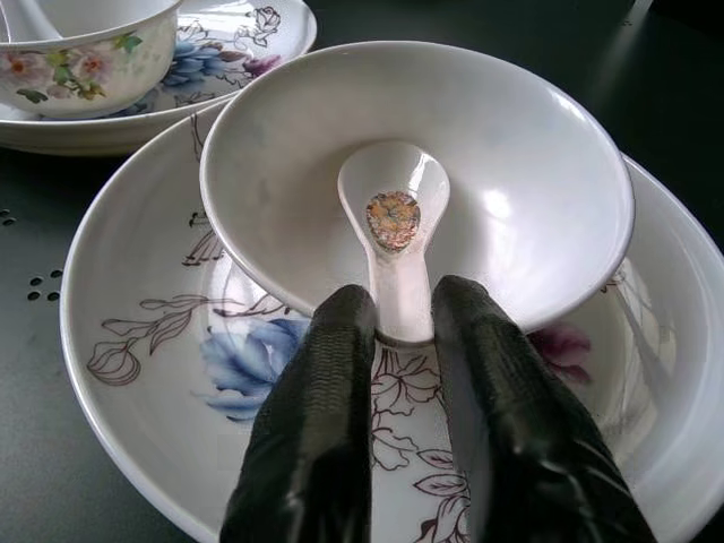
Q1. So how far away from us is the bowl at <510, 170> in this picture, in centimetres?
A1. 17.2

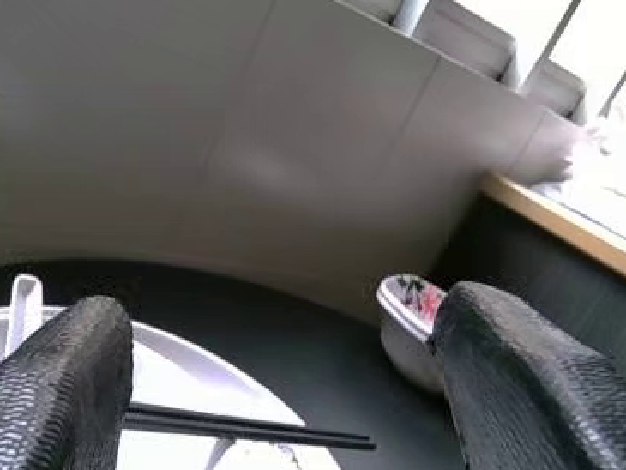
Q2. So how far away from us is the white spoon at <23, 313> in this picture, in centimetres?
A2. 29.2

